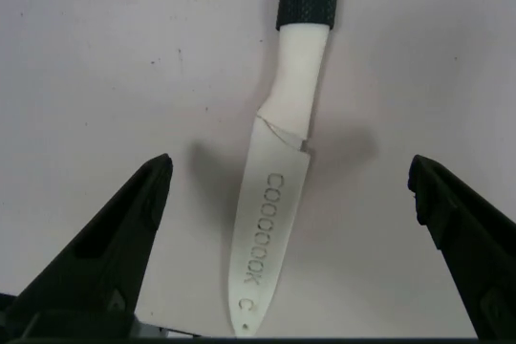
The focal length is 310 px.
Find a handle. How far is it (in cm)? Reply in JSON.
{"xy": [305, 14], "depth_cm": 11.5}
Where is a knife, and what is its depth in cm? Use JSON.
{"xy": [277, 157], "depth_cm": 13.3}
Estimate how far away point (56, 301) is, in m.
0.062
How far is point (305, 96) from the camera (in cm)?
12.6
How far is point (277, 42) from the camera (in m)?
0.127
